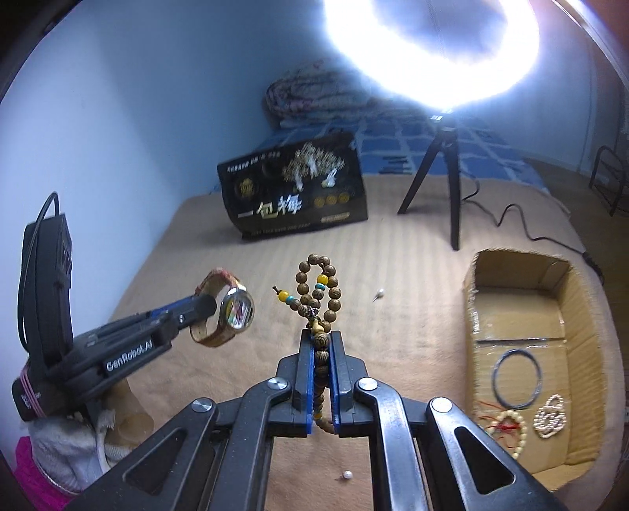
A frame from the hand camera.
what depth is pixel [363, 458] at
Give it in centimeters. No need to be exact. Roughly 18 cm.
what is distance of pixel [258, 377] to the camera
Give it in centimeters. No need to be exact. It's 26 cm away.
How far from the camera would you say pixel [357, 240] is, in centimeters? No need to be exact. I'd estimate 38 cm.
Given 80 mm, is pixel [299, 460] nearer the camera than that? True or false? false
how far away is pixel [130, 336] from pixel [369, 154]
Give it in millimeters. Close to 690 mm.
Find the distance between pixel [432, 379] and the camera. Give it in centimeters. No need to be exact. Depth: 22 cm.
